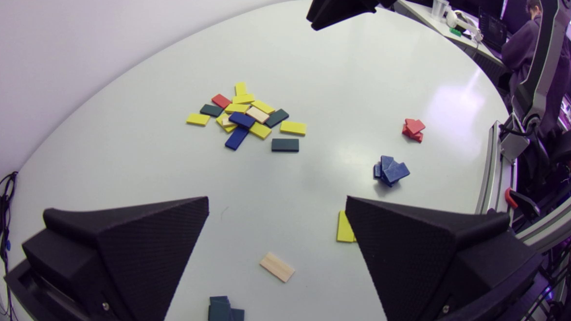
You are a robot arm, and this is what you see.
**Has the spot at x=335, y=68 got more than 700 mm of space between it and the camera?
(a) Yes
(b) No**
(b) No

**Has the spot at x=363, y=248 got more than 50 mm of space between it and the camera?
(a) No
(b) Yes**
(b) Yes

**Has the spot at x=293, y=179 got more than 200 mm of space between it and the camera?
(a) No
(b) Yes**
(b) Yes

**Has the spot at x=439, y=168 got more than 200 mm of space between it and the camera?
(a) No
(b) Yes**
(b) Yes

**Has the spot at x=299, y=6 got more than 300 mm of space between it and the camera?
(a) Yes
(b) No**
(a) Yes

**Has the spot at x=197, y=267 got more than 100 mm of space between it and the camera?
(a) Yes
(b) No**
(a) Yes

